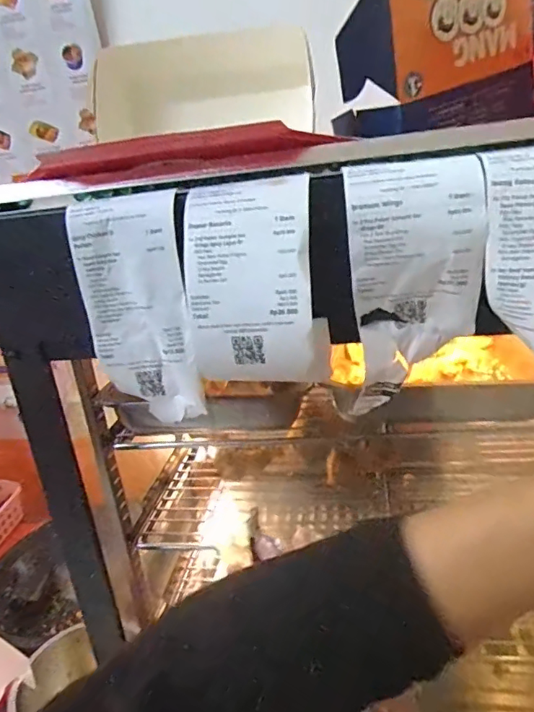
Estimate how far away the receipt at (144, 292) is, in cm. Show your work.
Edges: (132, 194), (164, 423)
Physical span ≈ 16.6 cm
Span in pixels = √((164 − 132)² + (423 − 194)²) = 231 px
Focal length ≈ 500 px
Distance = focal length × physical span / span in pixels = 500 × 16.6 / 231 = 35.9 cm
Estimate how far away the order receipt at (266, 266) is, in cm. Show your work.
Edges: (241, 181), (266, 382)
Physical span ≈ 13.1 cm
Span in pixels = √((266 − 241)² + (382 − 181)²) = 203 px
Distance = focal length × physical span / span in pixels = 500 × 13.1 / 203 = 32.3 cm
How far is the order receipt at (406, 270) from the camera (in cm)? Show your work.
Edges: (361, 165), (366, 413)
Physical span ≈ 15.9 cm
Span in pixels = √((366 − 361)² + (413 − 165)²) = 248 px
Distance = focal length × physical span / span in pixels = 500 × 15.9 / 248 = 32.1 cm
